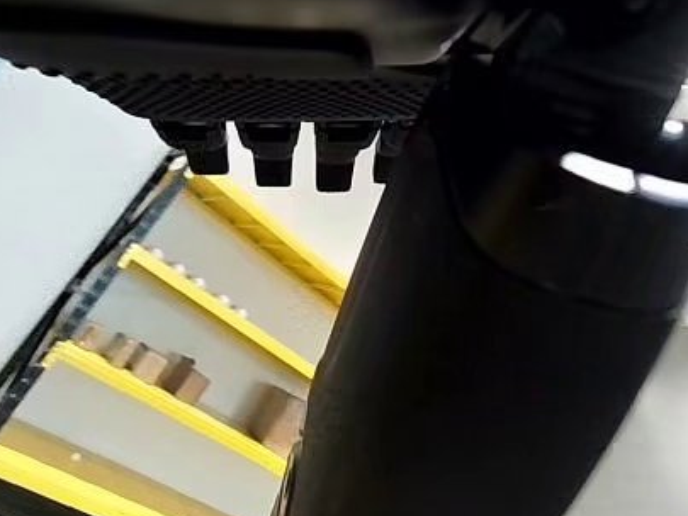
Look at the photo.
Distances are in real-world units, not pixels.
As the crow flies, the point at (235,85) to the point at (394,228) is 3.4 centimeters.
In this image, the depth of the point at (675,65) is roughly 5.7 centimeters.
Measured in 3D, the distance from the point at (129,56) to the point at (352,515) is 7.2 centimeters.
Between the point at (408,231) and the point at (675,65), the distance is 3.4 centimeters.
